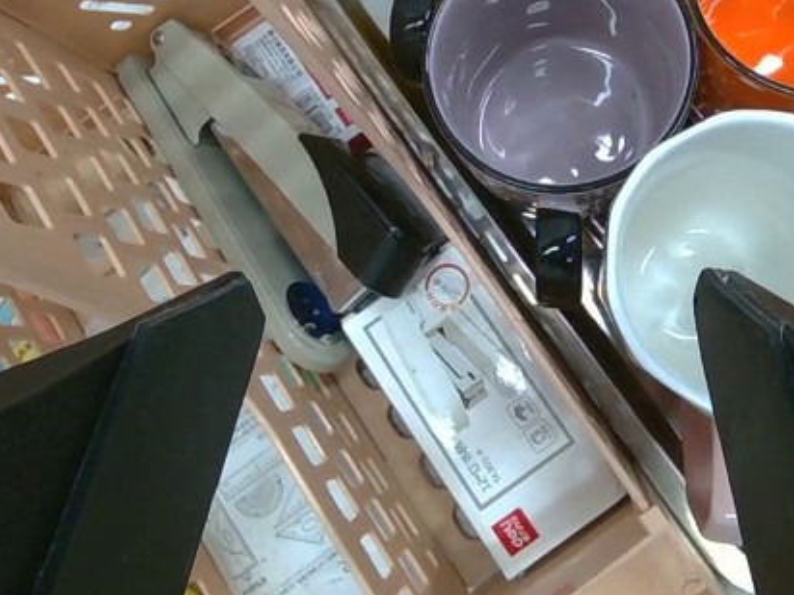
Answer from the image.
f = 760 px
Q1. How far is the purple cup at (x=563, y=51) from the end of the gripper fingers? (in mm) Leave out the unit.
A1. 191

